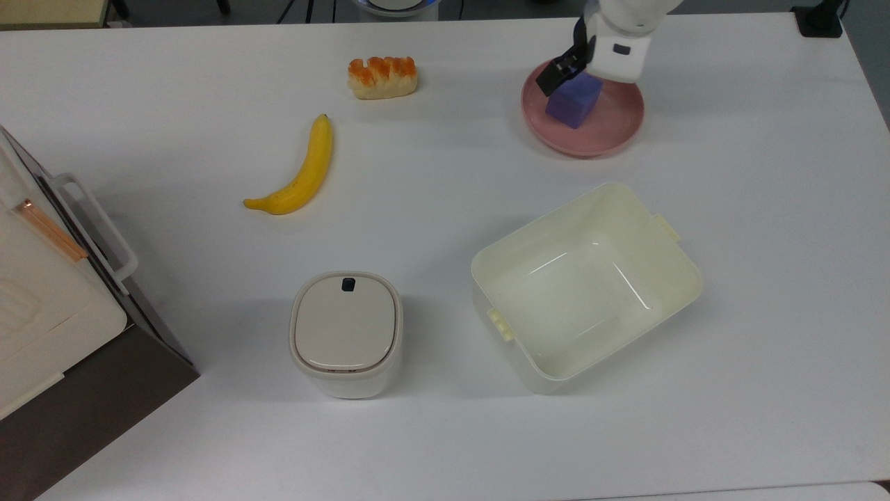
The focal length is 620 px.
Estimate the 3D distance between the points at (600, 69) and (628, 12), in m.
0.07
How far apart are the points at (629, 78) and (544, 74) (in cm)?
14.5
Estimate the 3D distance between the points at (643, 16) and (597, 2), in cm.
6.3
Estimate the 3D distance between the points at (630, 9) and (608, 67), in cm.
7.2
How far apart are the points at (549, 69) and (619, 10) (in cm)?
15.4
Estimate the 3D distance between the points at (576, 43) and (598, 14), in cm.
8.1
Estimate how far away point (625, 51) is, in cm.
75.1
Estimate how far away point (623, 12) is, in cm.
71.5
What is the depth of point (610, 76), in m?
0.76
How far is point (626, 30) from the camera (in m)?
0.74
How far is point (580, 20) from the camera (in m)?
0.81
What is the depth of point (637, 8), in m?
0.69
